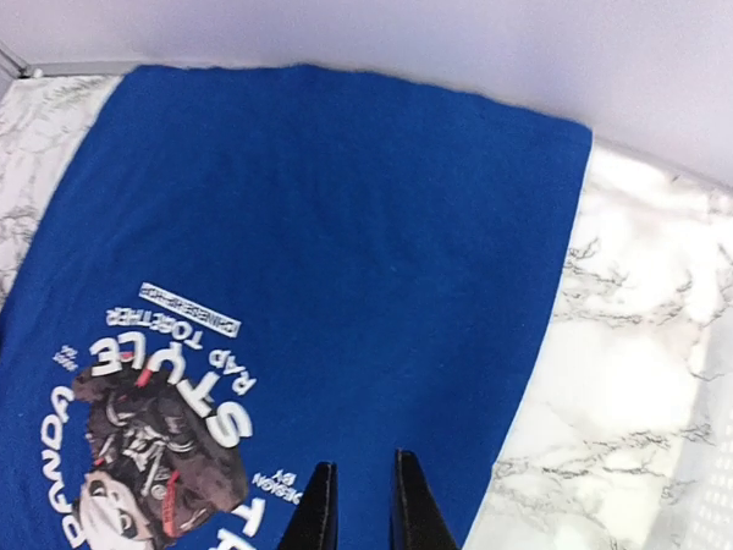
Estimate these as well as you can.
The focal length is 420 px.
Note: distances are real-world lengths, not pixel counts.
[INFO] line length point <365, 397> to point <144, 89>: 15 inches
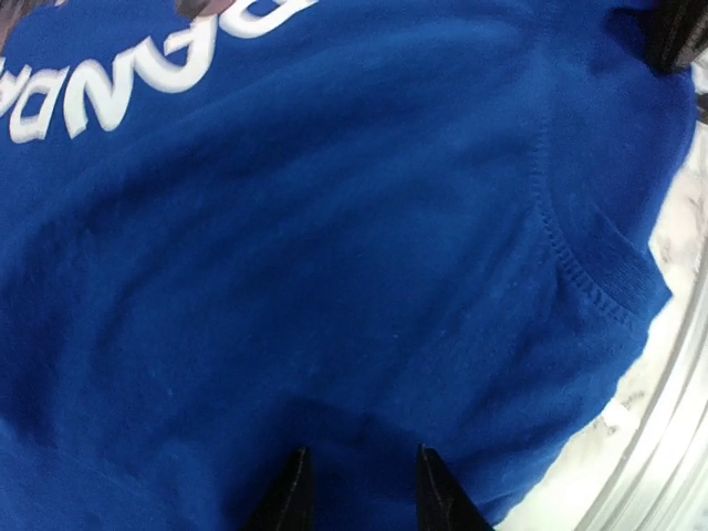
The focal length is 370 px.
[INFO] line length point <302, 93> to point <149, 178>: 2 inches
